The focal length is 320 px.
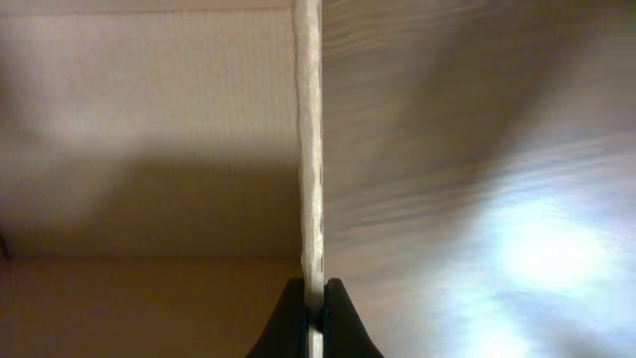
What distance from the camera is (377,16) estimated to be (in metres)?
0.284

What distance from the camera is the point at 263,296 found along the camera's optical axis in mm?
163

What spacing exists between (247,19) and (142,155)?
9.5 centimetres

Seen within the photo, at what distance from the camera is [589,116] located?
1.011 feet

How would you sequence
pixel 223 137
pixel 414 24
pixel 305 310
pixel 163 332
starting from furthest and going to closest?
pixel 414 24 → pixel 223 137 → pixel 163 332 → pixel 305 310

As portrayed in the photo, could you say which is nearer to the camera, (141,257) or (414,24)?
(141,257)

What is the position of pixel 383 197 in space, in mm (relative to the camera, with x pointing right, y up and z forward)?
(61, -17, 307)

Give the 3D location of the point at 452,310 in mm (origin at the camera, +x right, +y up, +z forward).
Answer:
(137, -134, 329)

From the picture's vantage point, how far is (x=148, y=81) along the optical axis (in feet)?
0.556

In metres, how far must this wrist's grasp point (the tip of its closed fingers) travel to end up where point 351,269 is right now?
0.229

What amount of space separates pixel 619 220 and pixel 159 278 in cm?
42.1

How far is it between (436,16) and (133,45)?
0.813 feet

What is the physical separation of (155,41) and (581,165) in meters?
0.379

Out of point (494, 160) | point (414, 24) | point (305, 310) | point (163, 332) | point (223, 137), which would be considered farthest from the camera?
point (494, 160)

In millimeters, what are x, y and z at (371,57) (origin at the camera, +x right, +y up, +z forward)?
(47, 110, 289)

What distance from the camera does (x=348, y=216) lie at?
1.010ft

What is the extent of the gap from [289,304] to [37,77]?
7.43 inches

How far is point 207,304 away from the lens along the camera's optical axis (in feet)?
0.520

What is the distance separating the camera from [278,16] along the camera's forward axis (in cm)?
16.1

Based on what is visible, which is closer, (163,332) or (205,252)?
(163,332)

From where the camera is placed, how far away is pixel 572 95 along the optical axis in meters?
0.305

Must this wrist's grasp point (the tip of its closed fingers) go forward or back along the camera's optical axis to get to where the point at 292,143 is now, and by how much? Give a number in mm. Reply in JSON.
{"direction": "forward", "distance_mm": 86}

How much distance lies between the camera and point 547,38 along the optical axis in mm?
295

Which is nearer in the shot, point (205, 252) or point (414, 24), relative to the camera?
point (205, 252)

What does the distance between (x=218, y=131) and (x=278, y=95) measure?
3.9 centimetres

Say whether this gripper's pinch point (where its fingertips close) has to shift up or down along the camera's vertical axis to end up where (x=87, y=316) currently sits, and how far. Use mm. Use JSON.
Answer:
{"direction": "down", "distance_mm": 32}

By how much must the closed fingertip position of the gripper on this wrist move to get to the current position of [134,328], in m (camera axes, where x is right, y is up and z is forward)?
(-0.083, -0.034, 0.050)
